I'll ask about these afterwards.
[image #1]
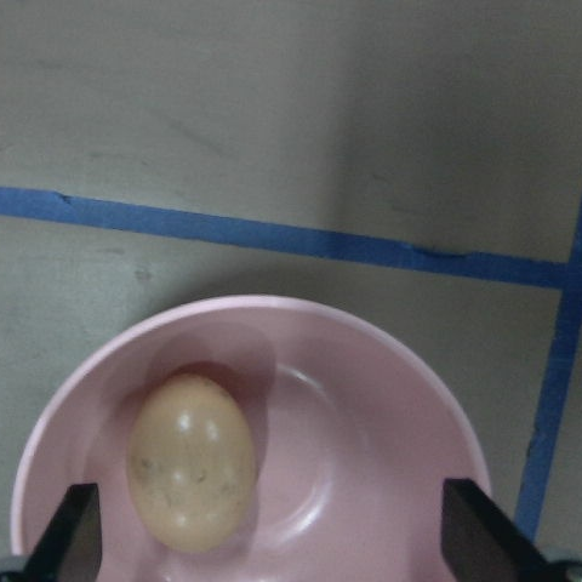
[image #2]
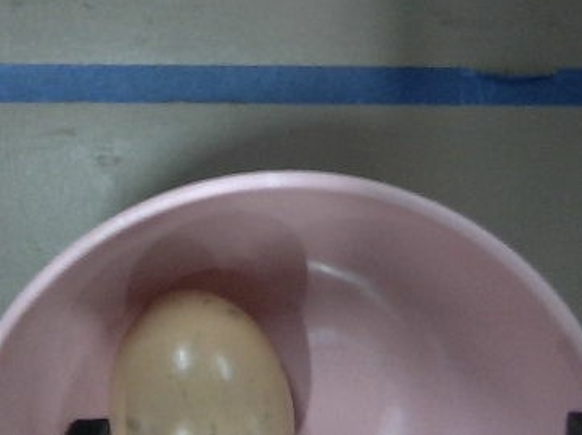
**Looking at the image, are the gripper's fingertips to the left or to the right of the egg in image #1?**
right

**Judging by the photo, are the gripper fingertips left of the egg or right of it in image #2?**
right

